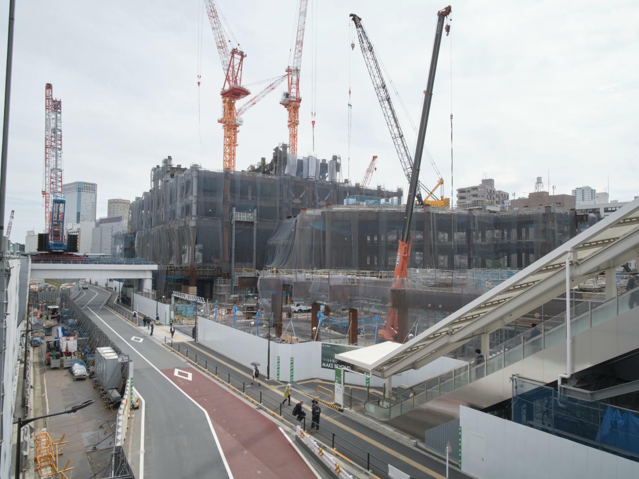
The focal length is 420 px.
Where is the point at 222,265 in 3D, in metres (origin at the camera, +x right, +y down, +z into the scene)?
(-12.70, 3.44, 55.52)

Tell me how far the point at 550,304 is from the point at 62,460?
18871mm

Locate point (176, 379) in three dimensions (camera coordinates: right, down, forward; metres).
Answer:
(-7.21, 7.07, 21.31)

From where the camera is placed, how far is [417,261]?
1577 inches

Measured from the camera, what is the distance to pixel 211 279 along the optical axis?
56645 millimetres

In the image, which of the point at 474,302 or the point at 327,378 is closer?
the point at 474,302

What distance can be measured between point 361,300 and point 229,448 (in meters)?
14.1

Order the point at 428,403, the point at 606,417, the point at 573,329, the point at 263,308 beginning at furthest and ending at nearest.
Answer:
the point at 263,308 > the point at 428,403 > the point at 573,329 > the point at 606,417

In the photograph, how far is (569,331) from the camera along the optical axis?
10.1m

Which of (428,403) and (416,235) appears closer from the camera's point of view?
(428,403)

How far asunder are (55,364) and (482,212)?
39.5 metres

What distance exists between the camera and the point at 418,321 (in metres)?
22.3

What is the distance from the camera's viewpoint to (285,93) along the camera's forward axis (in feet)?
255

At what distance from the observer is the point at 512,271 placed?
967 inches

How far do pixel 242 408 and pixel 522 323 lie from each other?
12.4m

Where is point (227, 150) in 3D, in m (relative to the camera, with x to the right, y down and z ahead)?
(-15.42, -14.93, 71.08)

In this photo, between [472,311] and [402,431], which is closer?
[472,311]

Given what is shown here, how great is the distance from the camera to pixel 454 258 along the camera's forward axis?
132 feet

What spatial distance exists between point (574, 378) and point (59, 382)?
78.1 ft

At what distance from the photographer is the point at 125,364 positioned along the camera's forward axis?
63.0 ft

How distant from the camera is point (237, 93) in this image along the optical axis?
227 ft

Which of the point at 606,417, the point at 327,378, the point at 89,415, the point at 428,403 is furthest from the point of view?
the point at 327,378

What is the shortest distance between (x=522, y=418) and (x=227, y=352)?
19169 millimetres
